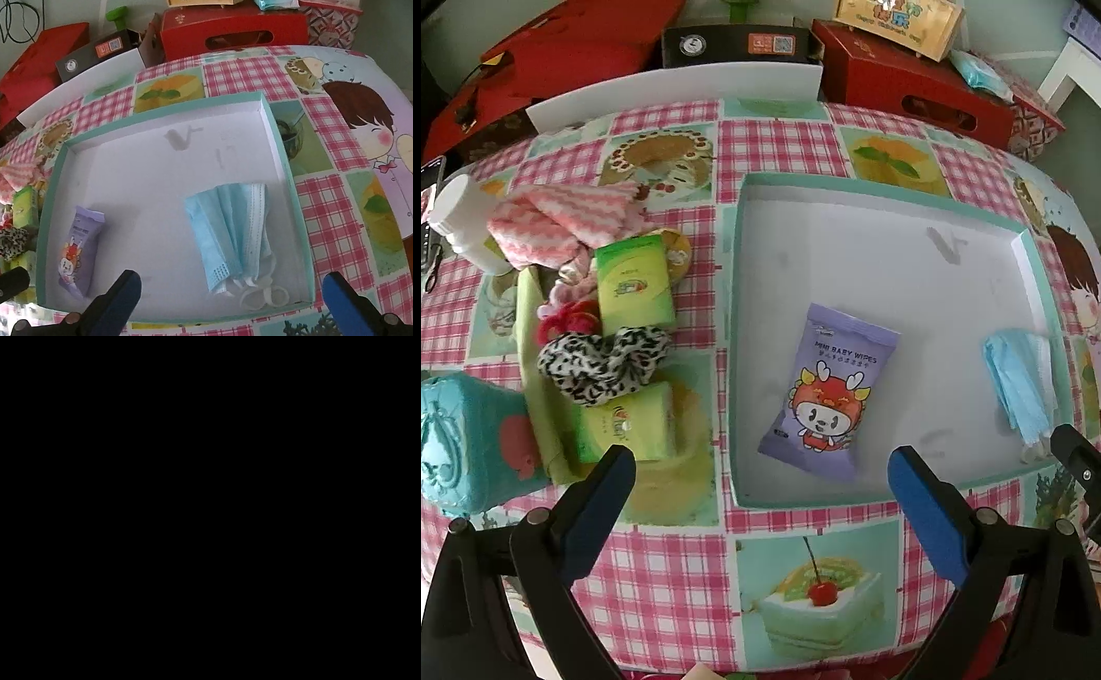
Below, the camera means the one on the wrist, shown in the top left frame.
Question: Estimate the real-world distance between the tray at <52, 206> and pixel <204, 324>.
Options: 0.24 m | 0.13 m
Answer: 0.24 m

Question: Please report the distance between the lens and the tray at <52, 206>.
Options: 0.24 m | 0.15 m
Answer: 0.24 m

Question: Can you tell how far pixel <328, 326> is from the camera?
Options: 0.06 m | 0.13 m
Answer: 0.13 m

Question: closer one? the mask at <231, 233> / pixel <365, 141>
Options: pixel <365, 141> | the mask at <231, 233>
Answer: the mask at <231, 233>

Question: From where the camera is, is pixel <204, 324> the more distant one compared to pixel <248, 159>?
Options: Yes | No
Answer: No

